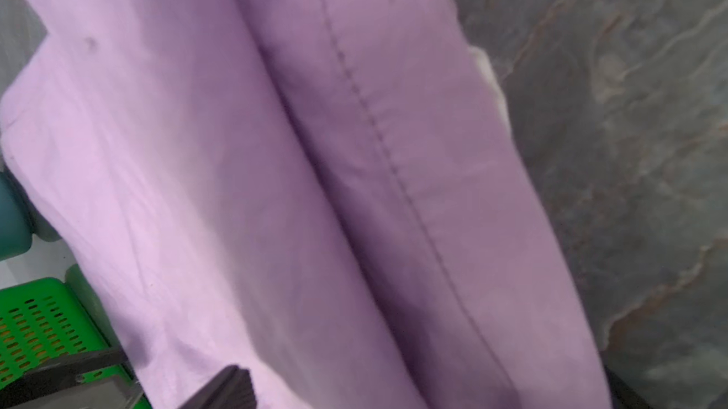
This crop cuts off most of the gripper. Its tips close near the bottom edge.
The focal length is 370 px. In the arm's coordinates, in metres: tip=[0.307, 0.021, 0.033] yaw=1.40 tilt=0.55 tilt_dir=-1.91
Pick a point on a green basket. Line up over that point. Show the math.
Green basket: at (35, 324)
Spot straight below the gripper: (452, 330)
Offset right in the image ~ -0.410 m
Offset up in the image ~ -0.166 m
Image right, in the arm's axes = (cos(yaw), sin(yaw)) = (cos(1.40), sin(1.40)) = (0.170, 0.985)
Image up, in the arm's axes = (-sin(yaw), cos(yaw)) = (-0.985, 0.170)
Move = offset right * image right + offset up * image up = -0.410 * (0.170, 0.985) + (-0.166) * (-0.985, 0.170) = (0.094, -0.432) m
Target = tip + move = (0.307, 0.021) + (0.094, -0.432) = (0.401, -0.411) m
Distance to move = sqrt(0.094**2 + (-0.432)**2) = 0.442 m
Lined up to begin with (within 0.02 m)? 0.442 >= 0.02, so no
